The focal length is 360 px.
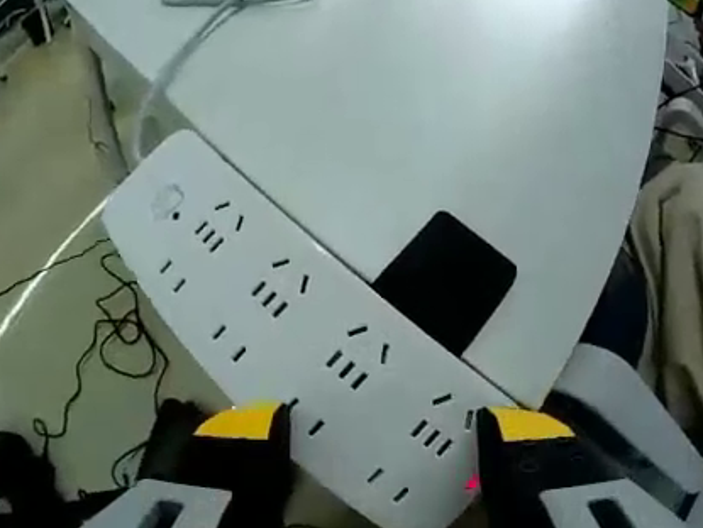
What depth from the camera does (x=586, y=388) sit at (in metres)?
0.222

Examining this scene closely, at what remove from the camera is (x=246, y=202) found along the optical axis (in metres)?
0.156

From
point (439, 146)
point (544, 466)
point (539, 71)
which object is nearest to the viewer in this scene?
point (544, 466)

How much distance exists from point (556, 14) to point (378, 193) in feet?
1.113

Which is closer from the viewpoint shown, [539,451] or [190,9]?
[539,451]

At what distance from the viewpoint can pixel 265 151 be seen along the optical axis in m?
0.182

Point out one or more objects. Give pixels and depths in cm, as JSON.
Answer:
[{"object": "worktop", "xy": [456, 58], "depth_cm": 22.1}]

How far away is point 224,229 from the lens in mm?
151

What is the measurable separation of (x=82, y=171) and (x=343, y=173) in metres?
1.487

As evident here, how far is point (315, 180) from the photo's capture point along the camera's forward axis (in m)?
0.175

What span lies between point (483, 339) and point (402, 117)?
0.430ft

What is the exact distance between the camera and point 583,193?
177 mm

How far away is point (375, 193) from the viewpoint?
173mm

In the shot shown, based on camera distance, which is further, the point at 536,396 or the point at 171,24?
the point at 171,24

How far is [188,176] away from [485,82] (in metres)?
0.199

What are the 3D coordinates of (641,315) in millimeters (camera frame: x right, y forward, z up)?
(311, 288, -62)

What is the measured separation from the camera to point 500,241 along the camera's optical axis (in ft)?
0.539

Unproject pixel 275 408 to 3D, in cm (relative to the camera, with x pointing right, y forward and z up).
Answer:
(-2.4, 10.3, -4.5)
